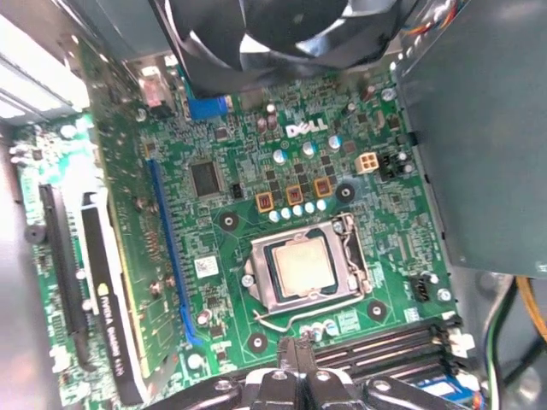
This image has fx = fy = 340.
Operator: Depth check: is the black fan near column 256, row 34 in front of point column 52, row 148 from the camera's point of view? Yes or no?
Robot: yes
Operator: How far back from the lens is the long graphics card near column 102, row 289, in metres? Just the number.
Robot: 0.136
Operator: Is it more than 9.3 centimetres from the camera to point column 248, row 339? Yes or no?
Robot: yes
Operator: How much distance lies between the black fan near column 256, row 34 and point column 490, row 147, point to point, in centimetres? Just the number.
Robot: 12.3
